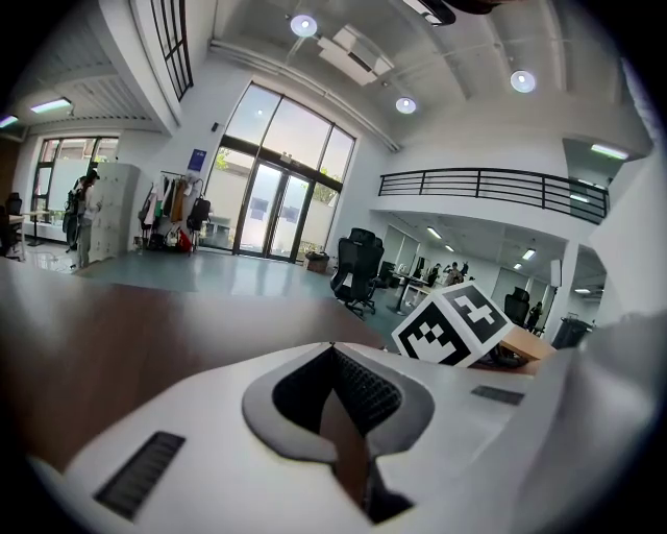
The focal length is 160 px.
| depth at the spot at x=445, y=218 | 3.467 m |
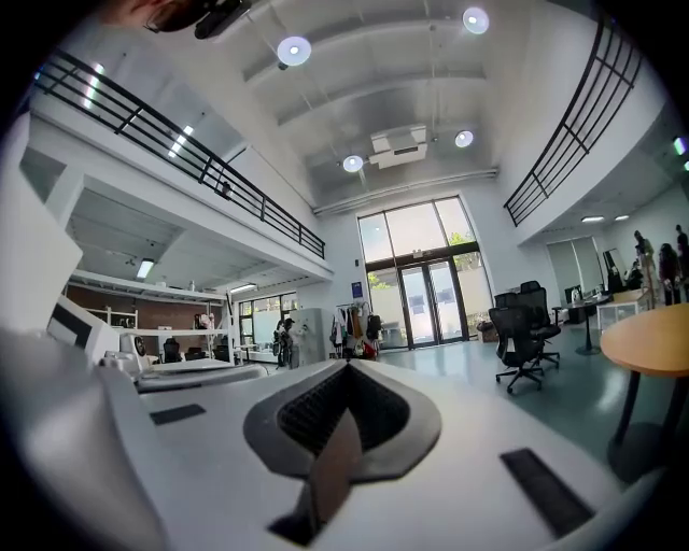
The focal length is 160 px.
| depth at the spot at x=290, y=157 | 3.780 m |
